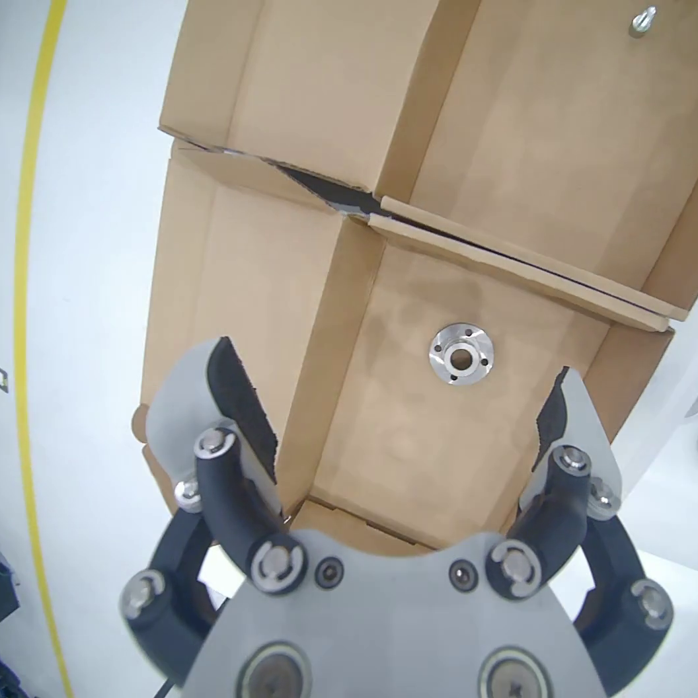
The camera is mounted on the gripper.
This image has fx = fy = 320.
1. Which way should the gripper drift, left or right, to bump into the metal flanged hub near (461, 352)?
right
2. Which image half, right or left, should the arm drop a lid in so it shares a side with the metal flanged hub near (461, 352)?
right
